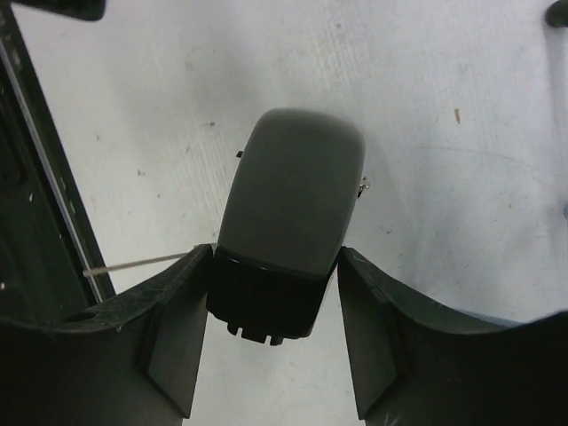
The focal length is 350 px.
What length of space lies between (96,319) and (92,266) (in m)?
0.311

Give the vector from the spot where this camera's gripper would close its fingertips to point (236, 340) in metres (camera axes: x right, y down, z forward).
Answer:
(-0.041, 0.106, 0.189)

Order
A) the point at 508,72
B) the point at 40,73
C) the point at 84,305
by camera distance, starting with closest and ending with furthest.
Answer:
the point at 508,72
the point at 40,73
the point at 84,305

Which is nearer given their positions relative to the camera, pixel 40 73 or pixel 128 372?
pixel 128 372

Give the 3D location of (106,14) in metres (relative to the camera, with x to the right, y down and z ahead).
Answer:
(-0.152, -0.171, 0.300)

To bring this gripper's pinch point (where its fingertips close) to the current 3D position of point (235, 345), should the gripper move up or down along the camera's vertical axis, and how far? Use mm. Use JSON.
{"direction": "down", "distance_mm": 112}

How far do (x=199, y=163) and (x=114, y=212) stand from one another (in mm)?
96

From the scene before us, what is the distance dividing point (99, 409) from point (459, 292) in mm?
320

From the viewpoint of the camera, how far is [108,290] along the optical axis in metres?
0.344

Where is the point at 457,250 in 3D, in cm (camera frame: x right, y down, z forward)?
(15.5, 3.4, 30.8)

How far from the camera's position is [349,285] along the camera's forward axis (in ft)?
0.411

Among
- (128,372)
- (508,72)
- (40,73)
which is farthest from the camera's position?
(40,73)

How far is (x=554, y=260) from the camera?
30.3 cm

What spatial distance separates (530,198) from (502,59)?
0.387 ft

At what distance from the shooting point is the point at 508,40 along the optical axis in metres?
0.278

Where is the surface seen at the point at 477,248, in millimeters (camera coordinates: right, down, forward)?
(172, 33, 306)

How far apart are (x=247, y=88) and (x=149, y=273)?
19.5 centimetres

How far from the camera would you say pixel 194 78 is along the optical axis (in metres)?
0.302

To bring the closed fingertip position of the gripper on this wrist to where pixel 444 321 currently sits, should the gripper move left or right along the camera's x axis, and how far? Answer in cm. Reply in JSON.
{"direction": "right", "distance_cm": 3.6}

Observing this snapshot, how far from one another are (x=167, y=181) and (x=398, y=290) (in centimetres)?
26.7

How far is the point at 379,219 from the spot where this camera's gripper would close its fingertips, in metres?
0.183

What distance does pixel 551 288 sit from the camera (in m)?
0.307

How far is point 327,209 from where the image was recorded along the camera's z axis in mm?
126

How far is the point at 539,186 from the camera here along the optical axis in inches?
11.58

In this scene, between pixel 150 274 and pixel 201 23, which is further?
pixel 150 274

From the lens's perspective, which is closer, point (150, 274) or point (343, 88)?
point (343, 88)

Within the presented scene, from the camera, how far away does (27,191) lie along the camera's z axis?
330 millimetres
